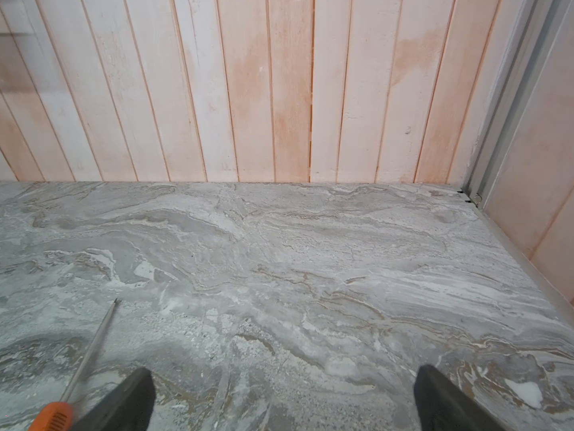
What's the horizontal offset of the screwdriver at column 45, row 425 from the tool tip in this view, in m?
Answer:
left 0.152
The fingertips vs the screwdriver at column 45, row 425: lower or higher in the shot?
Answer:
Higher
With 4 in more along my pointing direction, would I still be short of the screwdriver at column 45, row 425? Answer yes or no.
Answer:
No
